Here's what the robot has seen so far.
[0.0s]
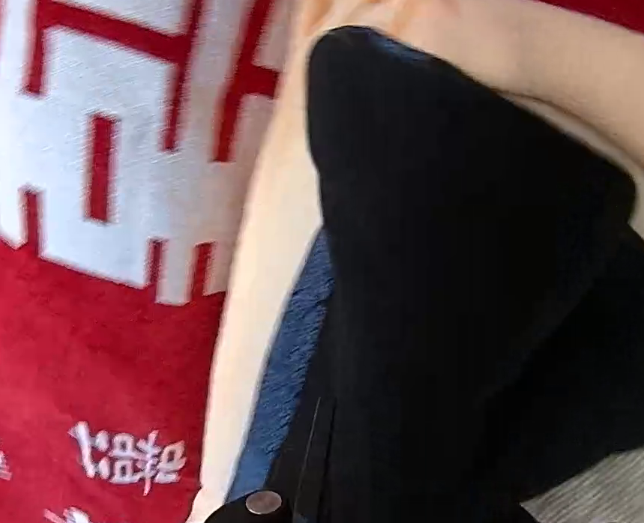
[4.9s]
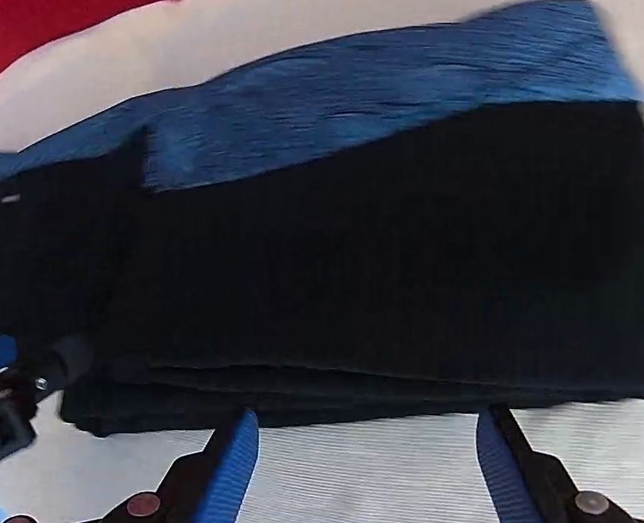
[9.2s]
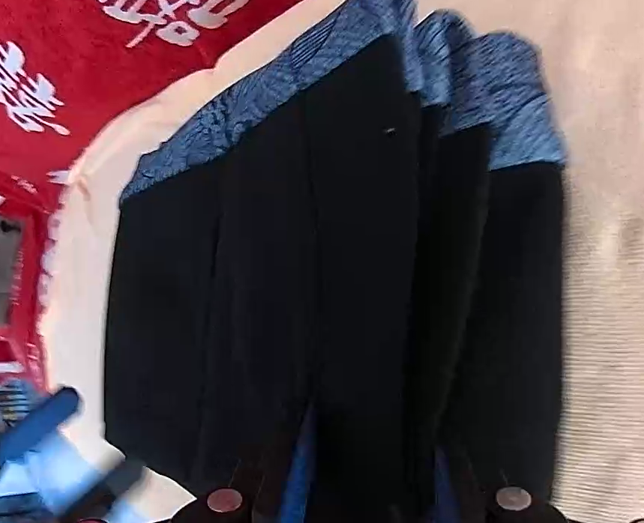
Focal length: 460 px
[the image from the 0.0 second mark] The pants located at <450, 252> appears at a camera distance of 0.09 m.
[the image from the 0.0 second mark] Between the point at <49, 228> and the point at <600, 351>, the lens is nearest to the point at <600, 351>.
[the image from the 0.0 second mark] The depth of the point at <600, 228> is 0.08 m.
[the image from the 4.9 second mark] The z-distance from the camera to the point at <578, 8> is 0.15 m.
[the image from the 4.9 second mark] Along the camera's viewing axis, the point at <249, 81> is 0.22 m out.
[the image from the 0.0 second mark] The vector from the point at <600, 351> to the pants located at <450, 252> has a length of 0.04 m.
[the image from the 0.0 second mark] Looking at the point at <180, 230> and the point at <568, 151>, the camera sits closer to the point at <568, 151>.
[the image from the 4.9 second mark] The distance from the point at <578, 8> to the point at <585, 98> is 0.05 m.
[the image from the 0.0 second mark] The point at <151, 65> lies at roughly 0.23 m from the camera.
